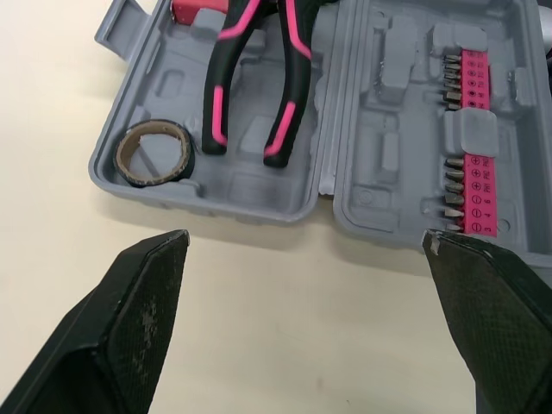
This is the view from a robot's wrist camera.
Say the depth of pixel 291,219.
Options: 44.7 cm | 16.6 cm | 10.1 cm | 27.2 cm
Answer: 16.6 cm
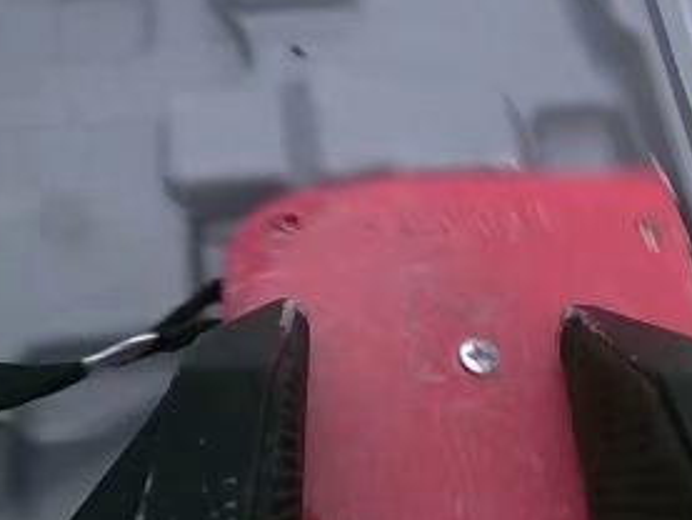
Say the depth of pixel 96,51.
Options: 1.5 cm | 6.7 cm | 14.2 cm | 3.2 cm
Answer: 14.2 cm
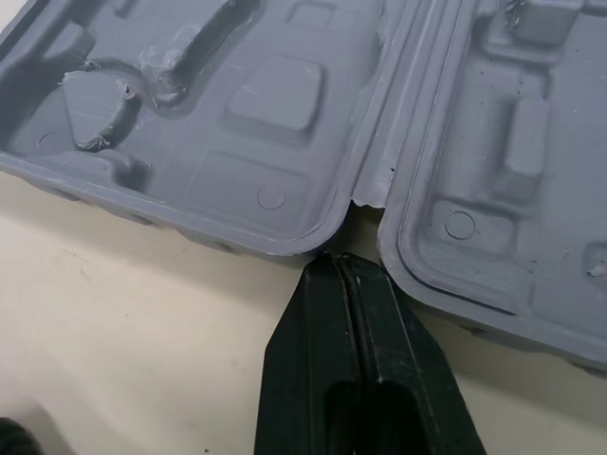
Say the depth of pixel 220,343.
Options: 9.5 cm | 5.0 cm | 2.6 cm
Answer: 9.5 cm
